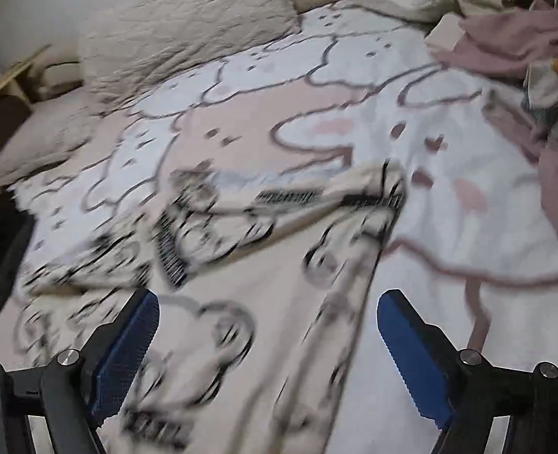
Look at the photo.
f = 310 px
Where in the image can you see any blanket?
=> (x=495, y=225)
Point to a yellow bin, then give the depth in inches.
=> I can't see the yellow bin here.
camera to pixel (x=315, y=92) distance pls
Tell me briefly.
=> Depth: 18.1 inches.
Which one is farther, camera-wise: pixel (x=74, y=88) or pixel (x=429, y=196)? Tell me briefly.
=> Pixel (x=74, y=88).
